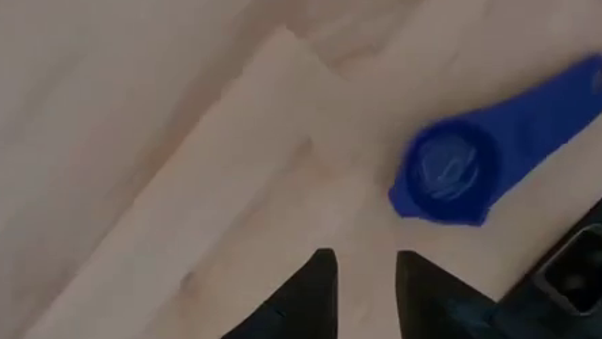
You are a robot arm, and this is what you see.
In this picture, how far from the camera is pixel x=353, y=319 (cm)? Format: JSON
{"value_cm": 25.6}
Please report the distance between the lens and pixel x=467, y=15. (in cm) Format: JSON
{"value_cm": 22.3}
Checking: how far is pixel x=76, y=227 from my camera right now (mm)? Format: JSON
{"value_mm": 242}
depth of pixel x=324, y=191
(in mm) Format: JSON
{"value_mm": 240}
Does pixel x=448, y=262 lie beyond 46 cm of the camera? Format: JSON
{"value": false}
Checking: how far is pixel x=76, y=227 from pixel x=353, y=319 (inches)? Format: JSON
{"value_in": 6.4}
